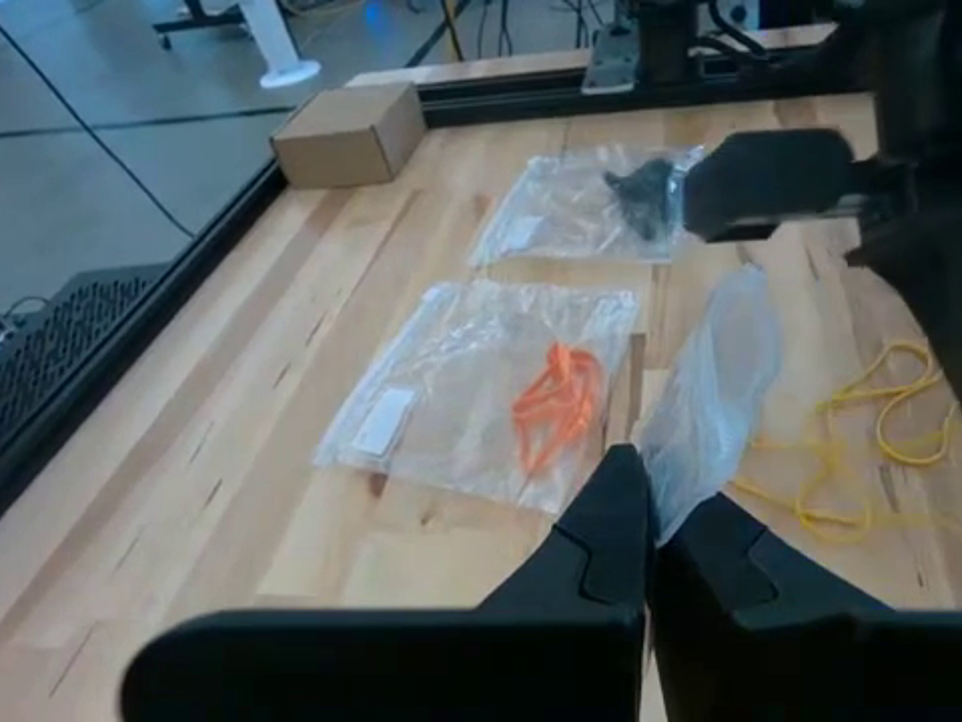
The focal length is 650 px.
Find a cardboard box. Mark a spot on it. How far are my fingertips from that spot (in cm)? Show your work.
Where the fingertips would meet: at (640, 480), depth: about 11.0 cm
Cardboard box: at (345, 141), depth: about 57.0 cm
Ahead = object depth - fingertip depth = 57.0 - 11.0 = 46.0 cm
Right of the fingertips: about -21.7 cm
Down from the fingertips: about -21.8 cm
Distance = sqrt(ahead^2 + right^2 + down^2) = sqrt(46.0^2 + (-21.7)^2 + (-21.8)^2) = 55.3 cm
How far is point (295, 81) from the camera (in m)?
3.04
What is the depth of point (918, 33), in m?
0.20
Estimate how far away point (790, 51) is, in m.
0.61
